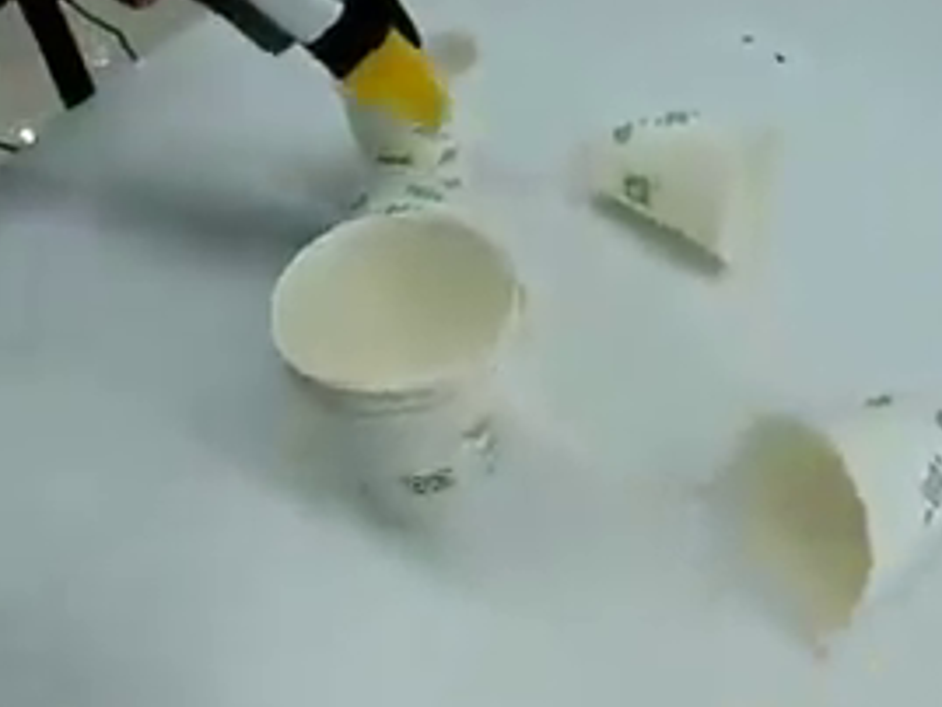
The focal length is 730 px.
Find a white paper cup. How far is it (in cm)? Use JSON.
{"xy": [397, 309], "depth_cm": 21.8}
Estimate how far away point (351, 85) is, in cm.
26.4
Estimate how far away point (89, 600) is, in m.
0.27
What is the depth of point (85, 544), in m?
0.28
